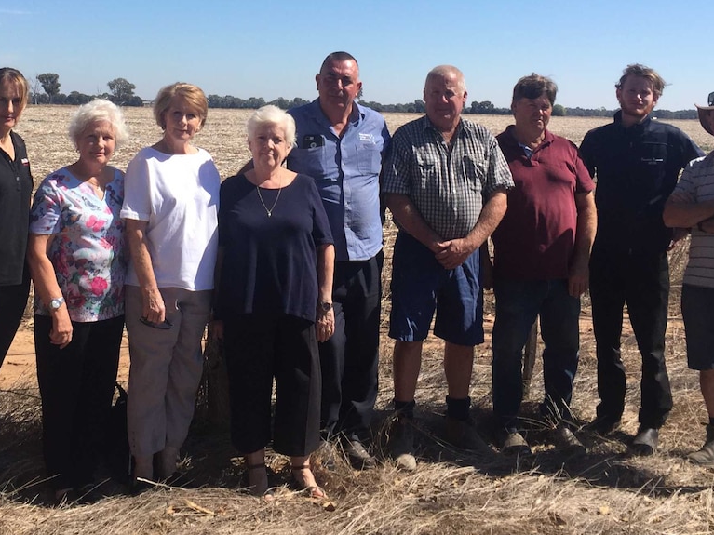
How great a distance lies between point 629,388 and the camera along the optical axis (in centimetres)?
575

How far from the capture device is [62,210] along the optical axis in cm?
356

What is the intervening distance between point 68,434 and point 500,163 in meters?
2.90

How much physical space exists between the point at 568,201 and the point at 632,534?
199 centimetres

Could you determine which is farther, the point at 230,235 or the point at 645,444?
the point at 645,444

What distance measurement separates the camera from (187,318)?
12.6 ft

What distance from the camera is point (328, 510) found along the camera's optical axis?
3.89 m

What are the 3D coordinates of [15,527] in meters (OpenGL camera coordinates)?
(-1.67, -1.27, -3.56)

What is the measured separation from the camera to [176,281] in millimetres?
3720

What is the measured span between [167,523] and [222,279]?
4.16 feet

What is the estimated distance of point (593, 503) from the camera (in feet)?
13.0

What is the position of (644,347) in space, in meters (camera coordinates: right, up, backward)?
(1.91, -0.53, -4.83)

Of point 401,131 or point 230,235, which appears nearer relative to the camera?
point 230,235

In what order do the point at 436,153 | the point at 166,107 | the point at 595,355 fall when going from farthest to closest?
the point at 595,355 > the point at 436,153 > the point at 166,107

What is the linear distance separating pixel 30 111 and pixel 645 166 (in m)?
70.7

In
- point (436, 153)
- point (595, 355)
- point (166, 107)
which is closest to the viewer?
point (166, 107)

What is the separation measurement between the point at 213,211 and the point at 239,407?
106cm

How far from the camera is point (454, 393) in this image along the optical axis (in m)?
4.74

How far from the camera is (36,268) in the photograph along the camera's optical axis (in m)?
3.52

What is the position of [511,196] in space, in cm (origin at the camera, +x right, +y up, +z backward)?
(97, 44, -456)

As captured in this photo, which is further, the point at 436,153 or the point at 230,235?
the point at 436,153

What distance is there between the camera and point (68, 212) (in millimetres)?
3549

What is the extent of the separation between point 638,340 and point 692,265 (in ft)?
2.27
